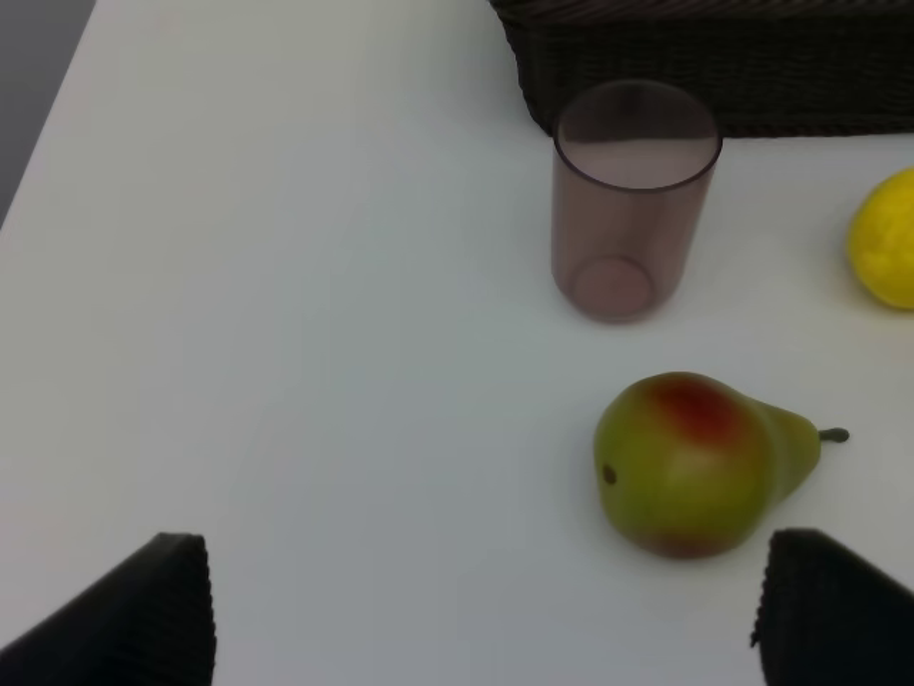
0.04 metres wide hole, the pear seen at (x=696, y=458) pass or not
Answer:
no
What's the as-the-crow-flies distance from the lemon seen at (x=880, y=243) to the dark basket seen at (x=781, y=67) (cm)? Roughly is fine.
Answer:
9 centimetres
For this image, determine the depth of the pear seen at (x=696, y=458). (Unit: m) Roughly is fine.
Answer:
0.28 metres
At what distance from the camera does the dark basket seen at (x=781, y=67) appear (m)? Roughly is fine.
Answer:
0.38 metres
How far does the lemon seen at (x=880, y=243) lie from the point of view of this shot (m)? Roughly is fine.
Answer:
0.35 metres
